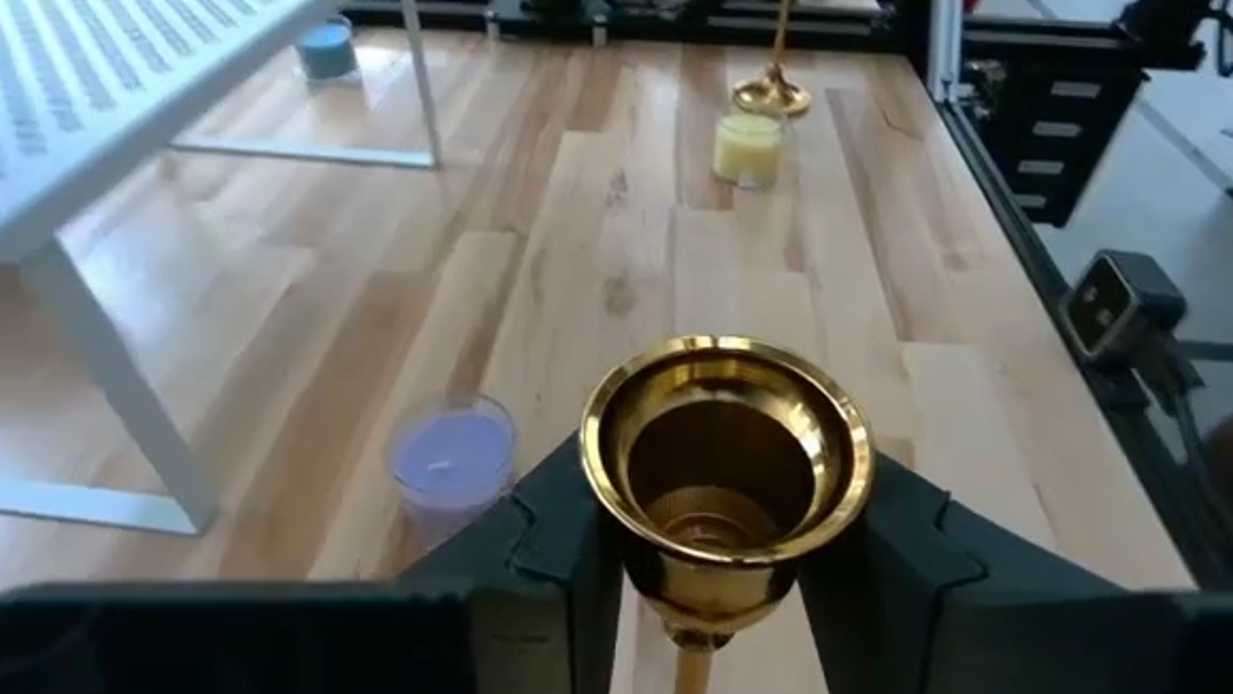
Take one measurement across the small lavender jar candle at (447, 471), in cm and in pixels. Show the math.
Physical size ≈ 4.6 cm
Opposite edges: (398, 484), (512, 455)
Size in pixels = sqrt((512 - 398)^2 + (484 - 455)^2) = 118 px
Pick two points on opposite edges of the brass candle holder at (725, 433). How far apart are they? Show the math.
Physical size ≈ 3.1 cm
Opposite edges: (619, 549), (870, 452)
Size in pixels = sqrt((870 - 619)^2 + (549 - 452)^2) = 269 px
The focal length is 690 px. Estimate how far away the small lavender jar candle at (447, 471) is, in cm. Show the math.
Distance = focal length * physical size / size in pixels = 690 * 4.6 / 118 = 26.9 cm
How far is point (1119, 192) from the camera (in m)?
2.115
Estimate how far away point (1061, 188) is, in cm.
75.7
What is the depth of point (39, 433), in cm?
33.4
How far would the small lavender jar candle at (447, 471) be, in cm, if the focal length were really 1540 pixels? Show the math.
Distance = focal length * physical size / size in pixels = 1540 * 4.6 / 118 = 60.0 cm
